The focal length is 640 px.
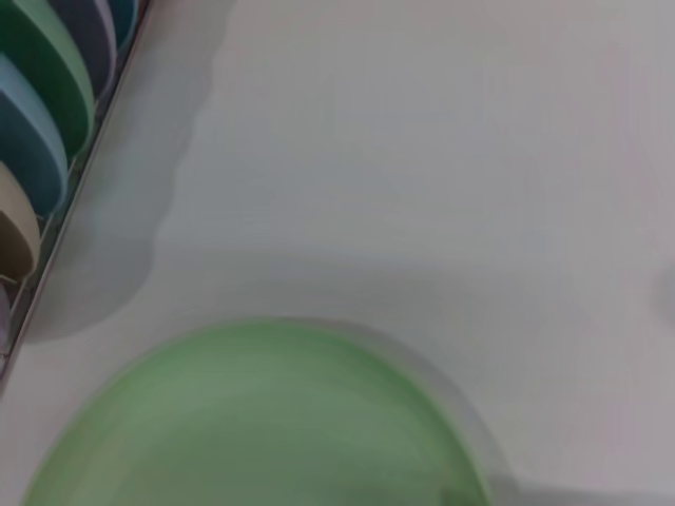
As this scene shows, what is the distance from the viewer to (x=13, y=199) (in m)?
0.27

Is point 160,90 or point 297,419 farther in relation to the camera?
point 160,90

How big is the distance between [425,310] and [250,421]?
87 mm

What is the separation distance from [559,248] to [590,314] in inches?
1.23

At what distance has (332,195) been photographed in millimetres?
313

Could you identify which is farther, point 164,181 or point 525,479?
point 164,181

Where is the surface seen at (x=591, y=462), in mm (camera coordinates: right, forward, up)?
(88, 230, -74)

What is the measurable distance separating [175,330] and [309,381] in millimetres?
77

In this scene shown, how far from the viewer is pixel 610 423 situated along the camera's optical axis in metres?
0.23

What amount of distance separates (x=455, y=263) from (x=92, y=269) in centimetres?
18.8

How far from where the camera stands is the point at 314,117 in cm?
33.8

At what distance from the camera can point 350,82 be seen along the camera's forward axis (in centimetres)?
34.2

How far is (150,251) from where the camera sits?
33.0 cm

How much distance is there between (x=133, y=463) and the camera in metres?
0.28

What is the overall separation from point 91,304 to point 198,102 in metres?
0.13

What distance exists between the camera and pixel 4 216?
26.3cm

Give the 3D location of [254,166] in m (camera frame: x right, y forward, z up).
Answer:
(-0.047, 0.335, 0.047)

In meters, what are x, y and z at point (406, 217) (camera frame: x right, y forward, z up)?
(0.029, 0.296, 0.017)

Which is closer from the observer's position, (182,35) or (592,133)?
(592,133)

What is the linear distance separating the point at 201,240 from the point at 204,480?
0.384ft

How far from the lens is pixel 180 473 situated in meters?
0.27
